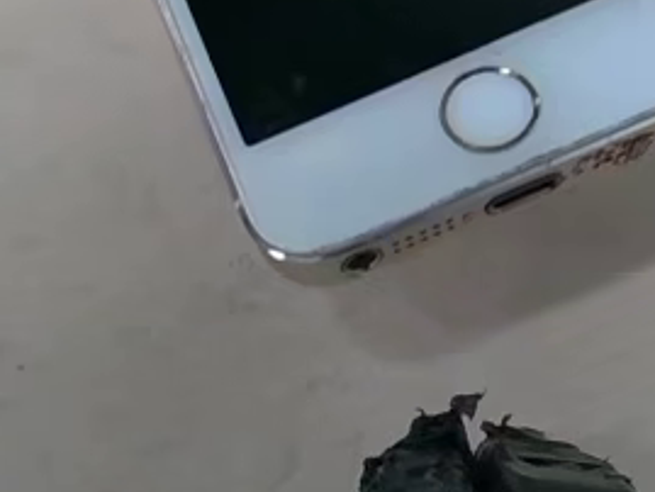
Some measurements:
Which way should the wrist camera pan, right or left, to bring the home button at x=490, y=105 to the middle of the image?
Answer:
right
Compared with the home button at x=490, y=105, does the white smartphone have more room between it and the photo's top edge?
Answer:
no
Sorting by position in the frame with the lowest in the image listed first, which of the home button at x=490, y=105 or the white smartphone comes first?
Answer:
the home button
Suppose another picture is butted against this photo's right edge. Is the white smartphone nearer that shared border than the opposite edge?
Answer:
yes
